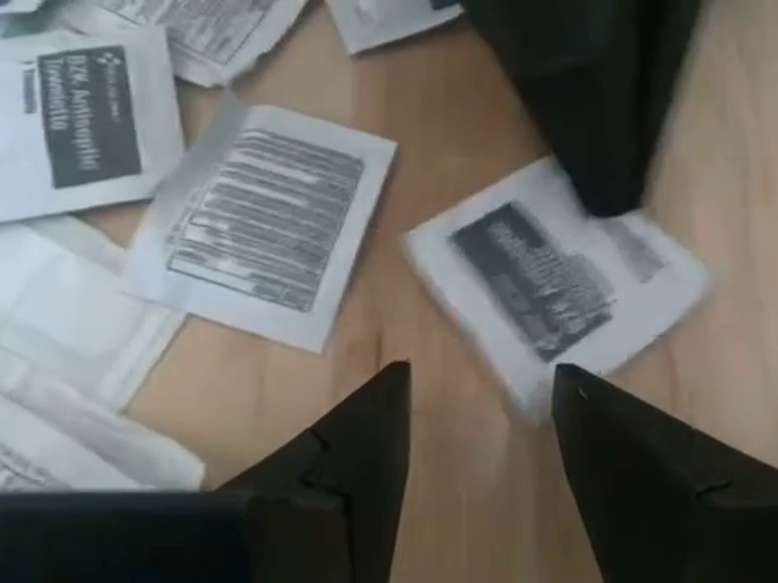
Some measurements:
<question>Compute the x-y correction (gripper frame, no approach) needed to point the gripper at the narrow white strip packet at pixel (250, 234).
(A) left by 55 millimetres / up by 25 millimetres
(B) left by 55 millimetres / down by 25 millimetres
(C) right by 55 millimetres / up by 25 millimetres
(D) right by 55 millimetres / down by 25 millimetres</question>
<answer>A</answer>
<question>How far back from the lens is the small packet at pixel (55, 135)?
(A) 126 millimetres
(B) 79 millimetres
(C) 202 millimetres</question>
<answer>A</answer>
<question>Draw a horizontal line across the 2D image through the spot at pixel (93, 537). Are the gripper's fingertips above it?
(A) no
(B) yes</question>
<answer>B</answer>
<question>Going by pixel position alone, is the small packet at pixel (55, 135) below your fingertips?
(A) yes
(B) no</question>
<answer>B</answer>
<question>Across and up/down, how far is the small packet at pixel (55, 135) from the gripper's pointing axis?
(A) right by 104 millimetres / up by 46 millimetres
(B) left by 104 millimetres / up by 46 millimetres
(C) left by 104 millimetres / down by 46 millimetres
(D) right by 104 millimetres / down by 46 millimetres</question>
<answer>B</answer>
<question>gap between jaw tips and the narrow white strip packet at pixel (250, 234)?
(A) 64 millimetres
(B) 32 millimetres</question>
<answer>A</answer>
